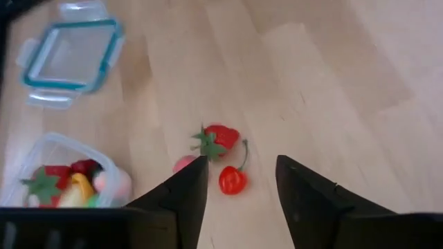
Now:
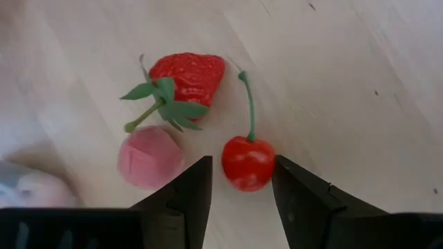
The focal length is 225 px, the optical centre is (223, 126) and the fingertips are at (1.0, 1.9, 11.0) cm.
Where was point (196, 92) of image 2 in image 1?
[223, 142]
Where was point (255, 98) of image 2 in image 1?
[248, 153]
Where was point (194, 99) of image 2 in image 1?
[222, 145]
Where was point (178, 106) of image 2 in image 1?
[214, 146]
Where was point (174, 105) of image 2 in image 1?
[212, 145]
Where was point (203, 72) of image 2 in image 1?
[229, 135]
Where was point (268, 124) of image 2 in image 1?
[251, 166]
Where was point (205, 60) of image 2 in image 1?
[231, 131]
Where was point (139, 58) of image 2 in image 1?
[201, 122]
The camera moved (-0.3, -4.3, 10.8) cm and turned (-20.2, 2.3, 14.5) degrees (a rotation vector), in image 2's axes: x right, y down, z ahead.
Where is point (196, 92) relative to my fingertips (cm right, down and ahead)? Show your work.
In image 1: (223, 142)
Lens distortion: small
Corrected for the turn = (223, 142) rotated by (20.2, -2.3, -14.5) degrees = (208, 62)
Shift in y = 62 - 92 = -30 px
Pixels from centre = 62 - 126 = -64 px
Depth = (focal length · move down - pixels from centre · move ahead) / shift = (225 · (-4.3) - (-64) · 10.8) / (-30) = (-967.5 - (-691.2)) / (-30) = -276.3 / (-30) = 9.2 cm
Right of the camera = (x - centre x) · depth / focal length = (196 - 223) · 9.2 / 225 = -1.1 cm
Down from the camera = (y - centre y) · depth / focal length = (92 - 126) · 9.2 / 225 = -1.4 cm
Offset = (right, down, depth) - fingertips = (-1.1, -1.4, 9.2) - (1.0, 1.9, 11.0) = (-2.1, -3.3, -1.8) cm
Between the fingers? no
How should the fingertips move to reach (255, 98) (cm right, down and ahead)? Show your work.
In image 1: (248, 153)
Lens distortion: small
Corrected for the turn = (248, 153) rotated by (20.2, -2.3, -14.5) degrees = (235, 67)
Shift in y = 67 - 98 = -31 px
Pixels from centre = 67 - 126 = -59 px
Depth = (focal length · move down - pixels from centre · move ahead) / shift = (225 · (-4.3) - (-59) · 10.8) / (-31) = (-967.5 - (-637.2)) / (-31) = -330.3 / (-31) = 10.7 cm
Right of the camera = (x - centre x) · depth / focal length = (255 - 223) · 10.7 / 225 = 1.5 cm
Down from the camera = (y - centre y) · depth / focal length = (98 - 126) · 10.7 / 225 = -1.3 cm
Offset = (right, down, depth) - fingertips = (1.5, -1.3, 10.7) - (1.0, 1.9, 11.0) = (0.5, -3.2, -0.3) cm
Between the fingers? no
